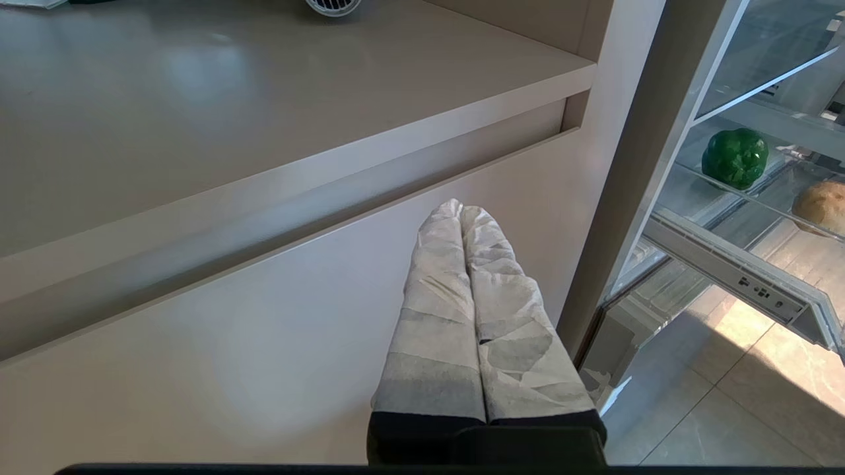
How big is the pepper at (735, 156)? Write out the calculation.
Actual span ≈ 8.3 cm
Edge pixels: (724, 182), (748, 129)
Apparent span = √((748 − 724)² + (182 − 129)²) = 58 px
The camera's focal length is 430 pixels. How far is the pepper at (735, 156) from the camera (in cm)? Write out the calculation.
Depth = focal length × actual span / apparent span = 430 × 8.3 / 58 = 61.5 cm
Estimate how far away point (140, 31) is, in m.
0.334
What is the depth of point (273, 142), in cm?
20.7
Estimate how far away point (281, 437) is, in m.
0.311
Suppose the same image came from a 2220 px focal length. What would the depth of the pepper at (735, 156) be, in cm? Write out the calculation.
Depth = focal length × actual span / apparent span = 2220 × 8.3 / 58 = 317.7 cm
